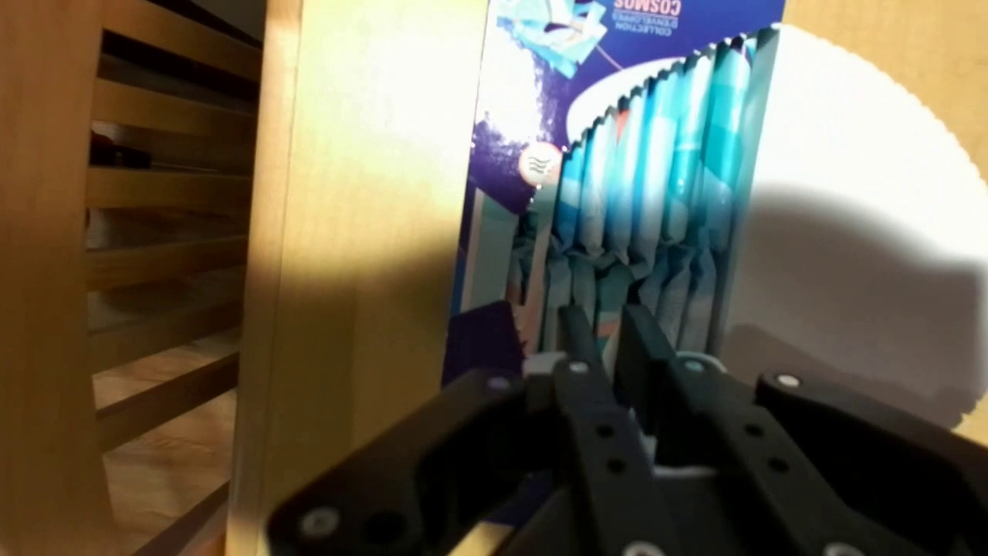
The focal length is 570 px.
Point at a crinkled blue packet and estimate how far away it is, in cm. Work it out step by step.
Position in the image: (622, 172)
Endpoints: (614, 255), (631, 96)
Apparent size = sqrt((631 - 614)^2 + (255 - 96)^2) = 160 px
Real size ≈ 5.4 cm
Distance from the camera = focal length * real size / apparent size = 570 * 5.4 / 160 = 19.2 cm
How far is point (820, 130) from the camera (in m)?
0.181
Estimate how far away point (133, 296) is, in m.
0.354
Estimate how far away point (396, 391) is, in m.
0.349
